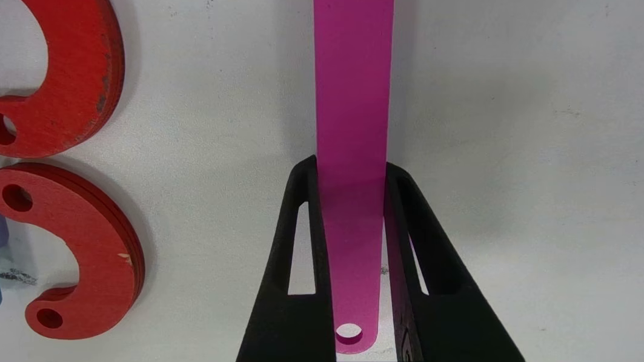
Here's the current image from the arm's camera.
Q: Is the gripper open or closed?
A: Closed around the pink strip
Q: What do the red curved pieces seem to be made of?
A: Painted wood
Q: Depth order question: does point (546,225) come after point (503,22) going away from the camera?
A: Yes
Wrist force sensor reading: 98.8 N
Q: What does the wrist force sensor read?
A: The wrist force sensor reads 98.8 N.
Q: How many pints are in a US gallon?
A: 8 pints
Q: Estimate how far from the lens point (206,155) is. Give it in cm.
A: 13
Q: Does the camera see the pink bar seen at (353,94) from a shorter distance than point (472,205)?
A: Yes
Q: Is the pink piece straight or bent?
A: Straight
